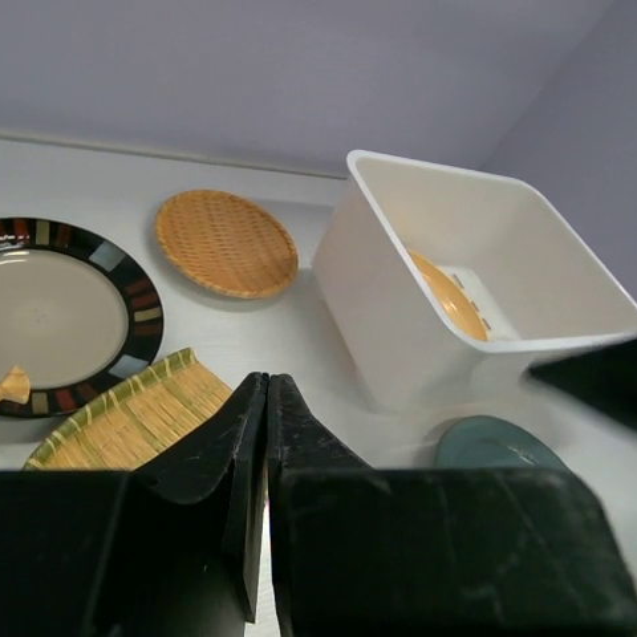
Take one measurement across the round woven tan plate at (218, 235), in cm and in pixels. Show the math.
Actual size ≈ 17.5 cm
Edge pixels: (157, 216), (296, 272)
Size in the image = √((296 - 157)² + (272 - 216)²) = 150 px
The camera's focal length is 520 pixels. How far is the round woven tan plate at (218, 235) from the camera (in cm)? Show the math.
Depth = focal length · actual size / size in the image = 520 · 17.5 / 150 = 60.7 cm
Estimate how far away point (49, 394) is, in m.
0.417
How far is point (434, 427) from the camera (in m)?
0.590
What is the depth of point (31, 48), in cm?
56.1
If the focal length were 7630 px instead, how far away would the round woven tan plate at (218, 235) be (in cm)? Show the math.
Depth = focal length · actual size / size in the image = 7630 · 17.5 / 150 = 890.2 cm
